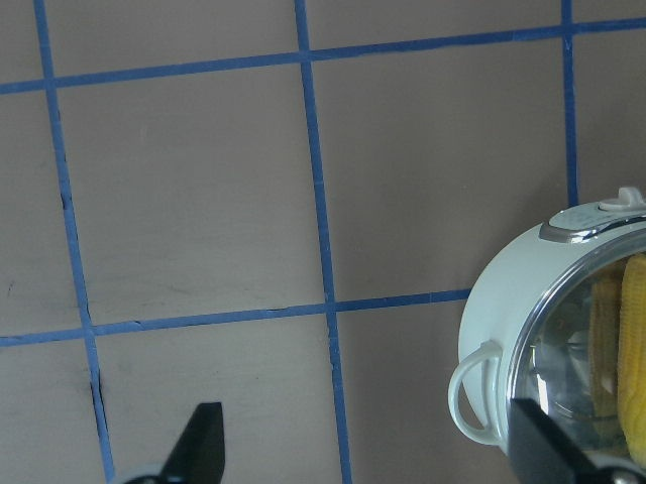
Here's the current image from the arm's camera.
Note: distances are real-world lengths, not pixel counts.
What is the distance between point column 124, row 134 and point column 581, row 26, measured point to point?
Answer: 437 mm
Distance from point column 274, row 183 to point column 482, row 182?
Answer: 199 mm
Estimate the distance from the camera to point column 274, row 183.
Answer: 445 mm
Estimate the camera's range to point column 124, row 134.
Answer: 440 mm
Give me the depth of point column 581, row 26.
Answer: 429 mm
